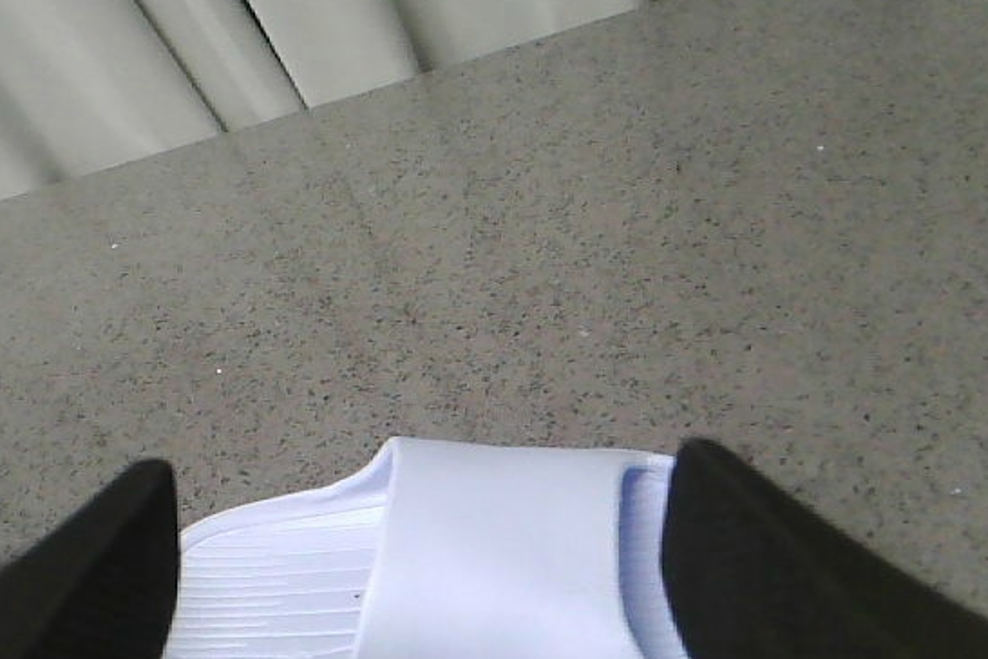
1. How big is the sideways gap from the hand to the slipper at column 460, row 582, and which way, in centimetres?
I'd say 1.2 centimetres to the right.
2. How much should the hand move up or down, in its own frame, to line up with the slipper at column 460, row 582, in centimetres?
Move the gripper 11.1 centimetres down.
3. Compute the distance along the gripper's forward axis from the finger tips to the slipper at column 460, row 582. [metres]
It's 0.120 metres.
